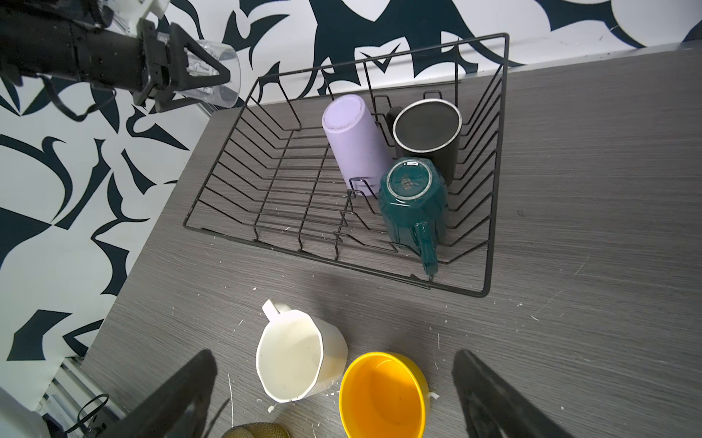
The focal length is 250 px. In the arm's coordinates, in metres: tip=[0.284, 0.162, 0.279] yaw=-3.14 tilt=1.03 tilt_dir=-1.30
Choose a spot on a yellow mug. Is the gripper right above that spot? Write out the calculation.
Yellow mug: pixel (384, 394)
Going straight down, the gripper lands at: (425, 367)
Offset right in the image ≈ -0.054 m
Offset up in the image ≈ -0.029 m
Image right, in the arm's axes = (cos(yaw), sin(yaw)) = (cos(-3.14), sin(-3.14)) = (-1.000, -0.002)
Image up, in the arm's axes = (-sin(yaw), cos(yaw)) = (0.002, -1.000)
Move = offset right × image right + offset up × image up = -0.054 × (-1.000, -0.002) + (-0.029) × (0.002, -1.000) = (0.054, 0.029) m
Target = tip + move = (0.284, 0.162) + (0.054, 0.029) = (0.338, 0.191) m
Distance to move = √(0.054² + 0.029²) = 0.061 m
Lined up (within 0.02 m)? 0.061 ≥ 0.02, so no
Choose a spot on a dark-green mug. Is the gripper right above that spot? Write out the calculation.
Dark-green mug: pixel (413, 186)
Going straight down, the gripper lands at: (425, 367)
Offset right in the image ≈ 0.029 m, after correcting for the viewing angle (in raw pixels, the point is left of the landing spot)
Offset up in the image ≈ 0.152 m
Image right, in the arm's axes = (cos(yaw), sin(yaw)) = (cos(-3.14), sin(-3.14)) = (-1.000, -0.002)
Image up, in the arm's axes = (-sin(yaw), cos(yaw)) = (0.002, -1.000)
Move = offset right × image right + offset up × image up = 0.029 × (-1.000, -0.002) + 0.152 × (0.002, -1.000) = (-0.029, -0.152) m
Target = tip + move = (0.284, 0.162) + (-0.029, -0.152) = (0.255, 0.010) m
Distance to move = √((-0.029)² + (-0.152)²) = 0.155 m
Lined up (within 0.02 m)? 0.155 ≥ 0.02, so no
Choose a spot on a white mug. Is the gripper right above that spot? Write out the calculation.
White mug: pixel (303, 350)
Going straight down, the gripper lands at: (425, 367)
Offset right in the image ≈ -0.156 m
Offset up in the image ≈ 0.017 m
Image right, in the arm's axes = (cos(yaw), sin(yaw)) = (cos(-3.14), sin(-3.14)) = (-1.000, -0.002)
Image up, in the arm's axes = (-sin(yaw), cos(yaw)) = (0.002, -1.000)
Move = offset right × image right + offset up × image up = -0.156 × (-1.000, -0.002) + 0.017 × (0.002, -1.000) = (0.156, -0.017) m
Target = tip + move = (0.284, 0.162) + (0.156, -0.017) = (0.440, 0.145) m
Distance to move = √(0.156² + (-0.017)²) = 0.157 m
Lined up (within 0.02 m)? 0.157 ≥ 0.02, so no
